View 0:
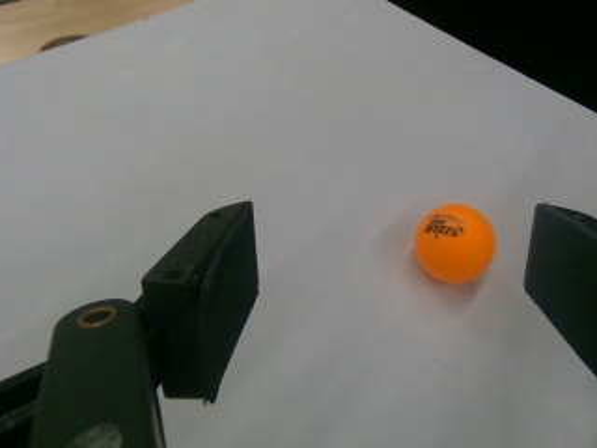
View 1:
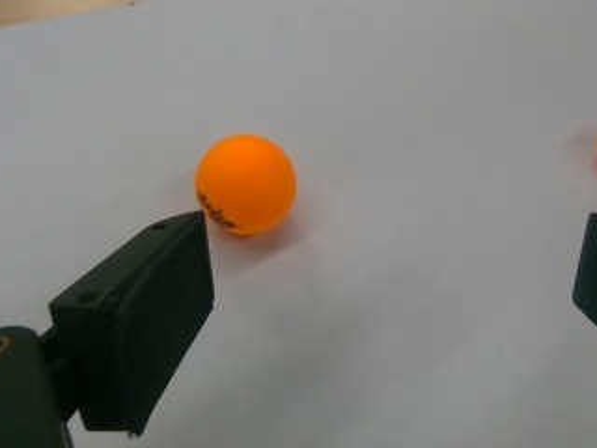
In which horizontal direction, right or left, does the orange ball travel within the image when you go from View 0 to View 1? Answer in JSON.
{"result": "left"}
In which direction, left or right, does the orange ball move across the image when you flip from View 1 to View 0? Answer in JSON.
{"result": "right"}
